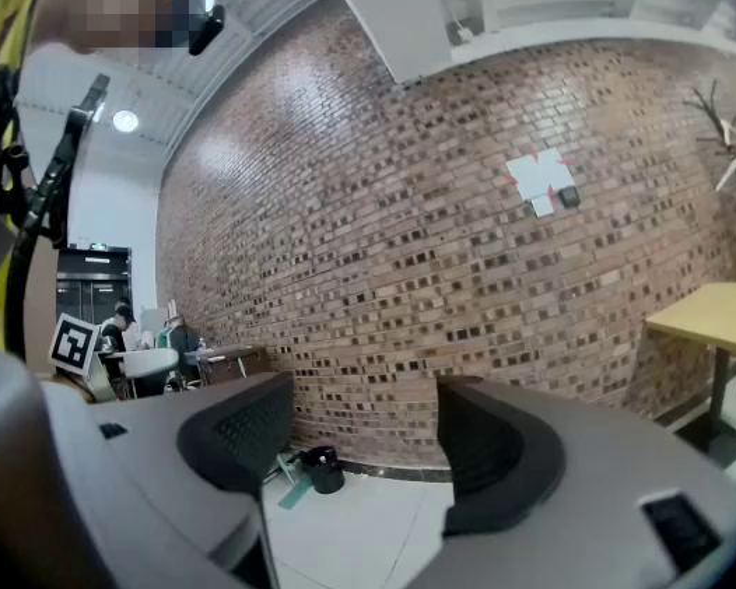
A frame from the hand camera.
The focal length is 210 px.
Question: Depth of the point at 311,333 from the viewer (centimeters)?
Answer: Roughly 141.0 cm from the viewpoint.

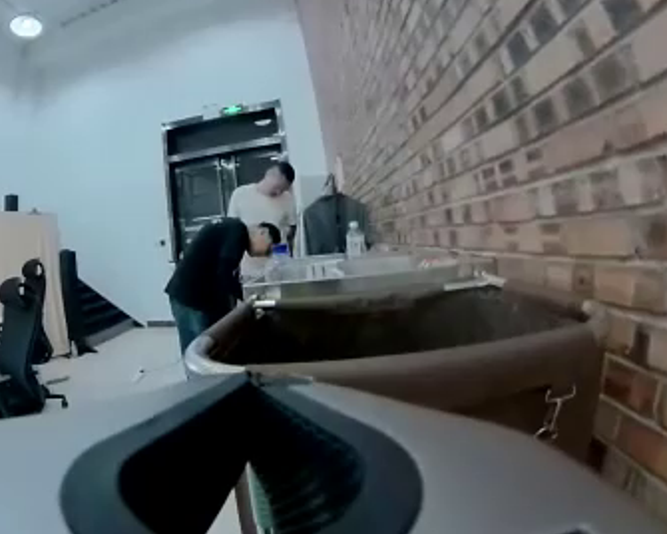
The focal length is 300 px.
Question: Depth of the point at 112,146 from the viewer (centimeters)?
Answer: Roughly 377.4 cm from the viewpoint.

